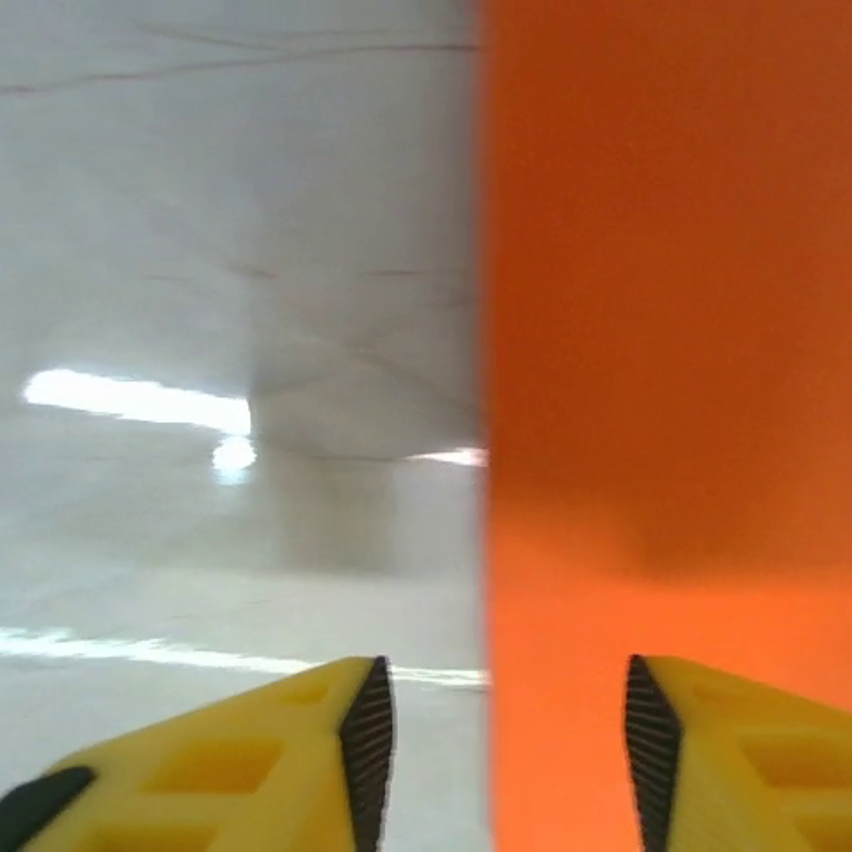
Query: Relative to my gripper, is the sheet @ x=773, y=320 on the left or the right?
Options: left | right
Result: right
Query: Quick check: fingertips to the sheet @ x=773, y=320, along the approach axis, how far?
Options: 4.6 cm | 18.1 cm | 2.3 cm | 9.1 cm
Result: 2.3 cm
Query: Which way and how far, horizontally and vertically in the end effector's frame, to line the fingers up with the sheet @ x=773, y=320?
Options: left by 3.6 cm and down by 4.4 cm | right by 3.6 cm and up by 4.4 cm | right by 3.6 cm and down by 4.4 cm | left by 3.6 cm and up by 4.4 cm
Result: right by 3.6 cm and up by 4.4 cm
